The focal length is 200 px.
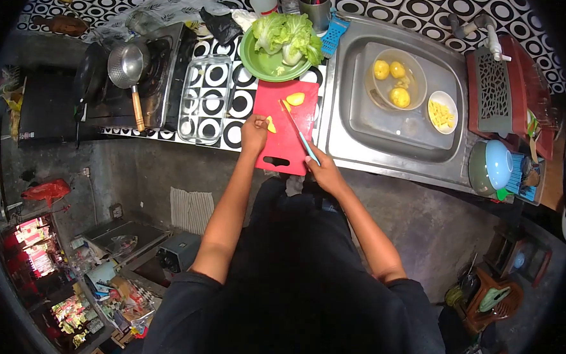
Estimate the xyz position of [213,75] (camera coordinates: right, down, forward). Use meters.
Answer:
(-0.229, -0.333, 0.560)

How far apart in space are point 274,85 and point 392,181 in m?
1.21

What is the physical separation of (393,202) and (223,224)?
1.39 meters

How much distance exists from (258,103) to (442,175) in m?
0.64

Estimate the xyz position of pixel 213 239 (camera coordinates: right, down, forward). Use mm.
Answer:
(-134, 123, 353)

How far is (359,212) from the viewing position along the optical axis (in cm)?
41.6

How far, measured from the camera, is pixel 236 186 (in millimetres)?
432

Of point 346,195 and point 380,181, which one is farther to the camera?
point 380,181

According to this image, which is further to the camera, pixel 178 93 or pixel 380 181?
pixel 380 181

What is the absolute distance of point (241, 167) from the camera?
1.495 ft

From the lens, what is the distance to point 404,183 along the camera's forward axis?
1.29 metres

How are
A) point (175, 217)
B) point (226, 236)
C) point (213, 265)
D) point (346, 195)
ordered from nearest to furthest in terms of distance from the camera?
1. point (213, 265)
2. point (226, 236)
3. point (346, 195)
4. point (175, 217)

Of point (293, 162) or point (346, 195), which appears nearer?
point (346, 195)

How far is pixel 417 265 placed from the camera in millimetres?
1401

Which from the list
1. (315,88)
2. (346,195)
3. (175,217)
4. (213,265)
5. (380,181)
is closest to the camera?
(213,265)

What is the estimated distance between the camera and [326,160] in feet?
1.49

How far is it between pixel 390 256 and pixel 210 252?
37.2cm

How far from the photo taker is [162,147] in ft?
4.98

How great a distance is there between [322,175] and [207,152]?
1.27 metres

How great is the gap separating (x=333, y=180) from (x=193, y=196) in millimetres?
1491

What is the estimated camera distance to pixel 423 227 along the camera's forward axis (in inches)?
52.22

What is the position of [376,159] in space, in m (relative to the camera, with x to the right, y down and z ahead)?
(0.279, -0.050, 0.542)

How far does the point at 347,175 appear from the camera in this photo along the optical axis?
134.9cm
